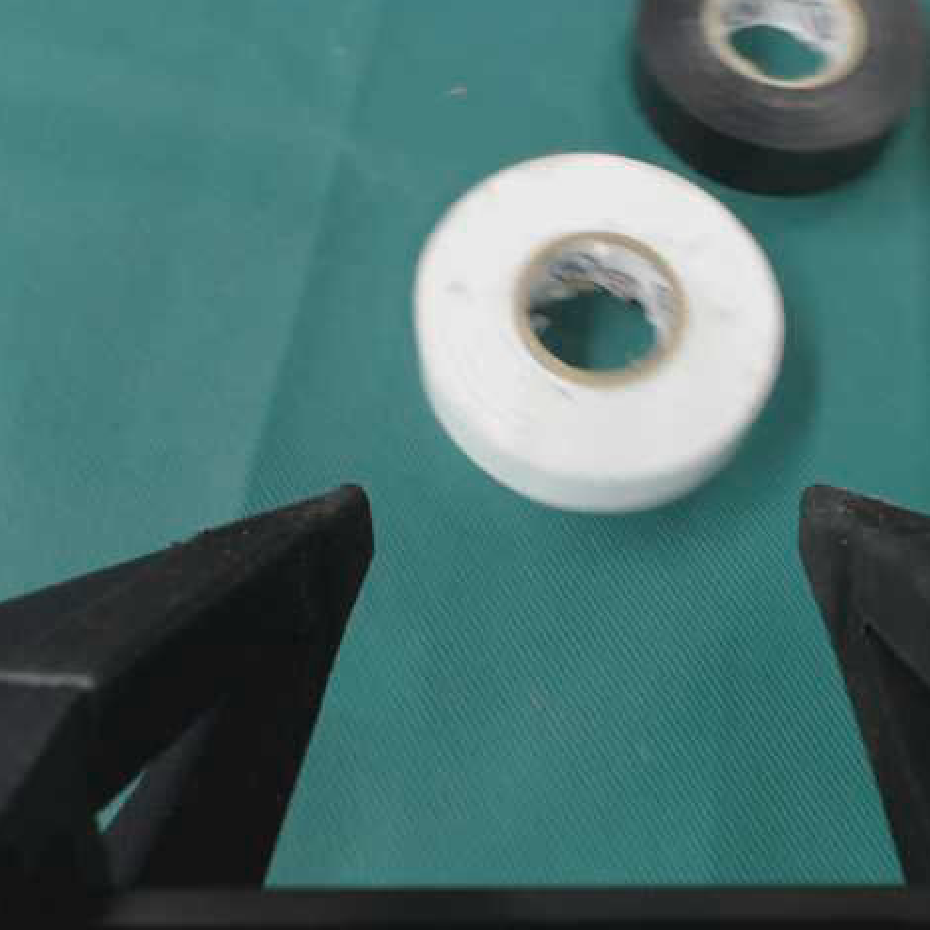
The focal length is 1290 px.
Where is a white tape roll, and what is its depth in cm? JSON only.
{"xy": [586, 440], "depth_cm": 25.5}
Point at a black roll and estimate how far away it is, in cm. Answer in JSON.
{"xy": [758, 133], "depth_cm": 28.7}
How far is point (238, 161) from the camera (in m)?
0.295
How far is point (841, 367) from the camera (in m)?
0.286
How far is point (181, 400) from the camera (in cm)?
27.0
